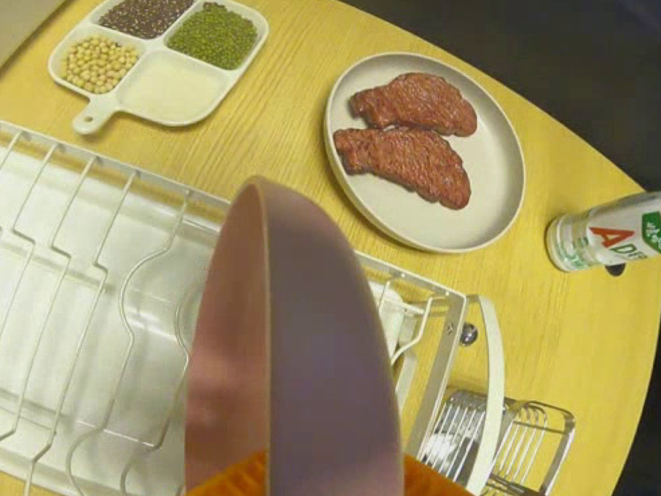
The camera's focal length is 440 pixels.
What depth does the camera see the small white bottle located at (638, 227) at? 304 millimeters
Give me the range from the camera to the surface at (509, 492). 252 millimeters
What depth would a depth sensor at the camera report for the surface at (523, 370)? 365 millimeters
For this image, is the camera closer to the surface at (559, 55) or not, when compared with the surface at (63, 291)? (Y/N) N
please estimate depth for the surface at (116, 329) 265 millimeters
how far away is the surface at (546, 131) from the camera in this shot 455 millimeters
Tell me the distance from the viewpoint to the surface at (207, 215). 299 millimeters
